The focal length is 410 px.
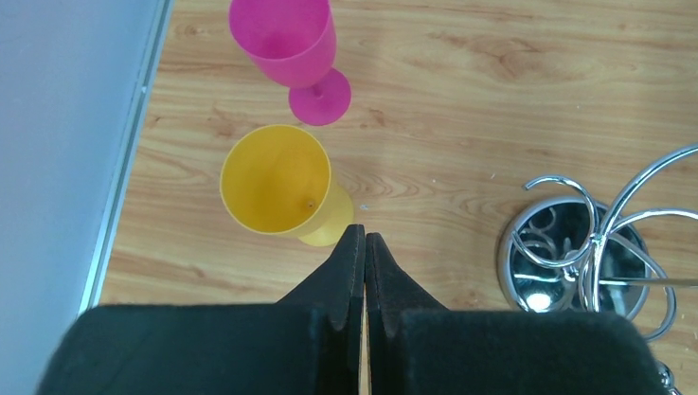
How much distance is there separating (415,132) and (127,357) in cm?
44.8

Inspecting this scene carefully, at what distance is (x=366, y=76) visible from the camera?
18.97 inches

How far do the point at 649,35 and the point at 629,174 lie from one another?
0.551 feet

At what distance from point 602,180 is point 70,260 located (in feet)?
2.032

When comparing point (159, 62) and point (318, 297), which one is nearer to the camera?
point (318, 297)

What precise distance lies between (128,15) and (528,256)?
0.567m

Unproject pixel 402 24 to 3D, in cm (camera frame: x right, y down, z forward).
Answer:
(6.5, -21.0, 48.8)

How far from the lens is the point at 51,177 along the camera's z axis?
46.2 centimetres

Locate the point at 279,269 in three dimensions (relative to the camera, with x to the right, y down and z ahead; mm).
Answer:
(-76, 79, 456)

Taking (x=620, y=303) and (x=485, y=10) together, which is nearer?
(x=620, y=303)

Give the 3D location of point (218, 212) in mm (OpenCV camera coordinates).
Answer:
(-150, 17, 477)

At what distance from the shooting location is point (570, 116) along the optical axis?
44.2 centimetres

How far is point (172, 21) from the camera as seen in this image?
53.1cm

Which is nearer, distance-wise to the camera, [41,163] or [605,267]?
[605,267]

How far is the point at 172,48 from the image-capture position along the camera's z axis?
0.524m

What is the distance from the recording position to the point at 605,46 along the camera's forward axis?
45.0 cm

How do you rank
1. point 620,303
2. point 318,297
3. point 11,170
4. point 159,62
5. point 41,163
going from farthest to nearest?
point 159,62 > point 41,163 > point 11,170 > point 620,303 > point 318,297

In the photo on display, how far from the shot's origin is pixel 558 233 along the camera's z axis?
0.408 metres

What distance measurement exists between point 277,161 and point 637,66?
0.414 m

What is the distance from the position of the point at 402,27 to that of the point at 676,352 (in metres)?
0.453

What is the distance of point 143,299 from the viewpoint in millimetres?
470

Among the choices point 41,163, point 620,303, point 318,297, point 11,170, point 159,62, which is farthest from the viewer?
point 159,62

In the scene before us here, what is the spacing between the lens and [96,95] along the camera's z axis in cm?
50.3
